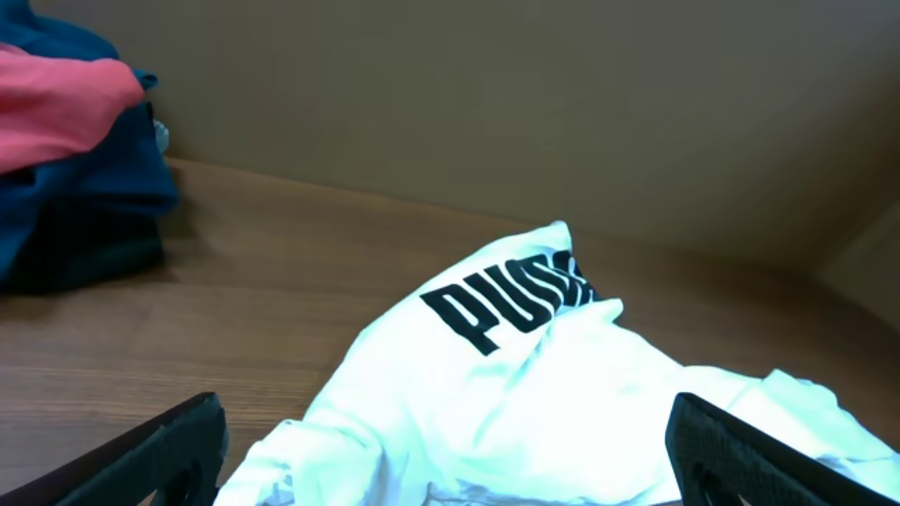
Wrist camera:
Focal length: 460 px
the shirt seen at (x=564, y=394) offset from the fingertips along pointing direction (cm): 21
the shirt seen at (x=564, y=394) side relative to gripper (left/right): right
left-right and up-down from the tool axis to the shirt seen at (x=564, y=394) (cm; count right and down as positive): (9, 19)
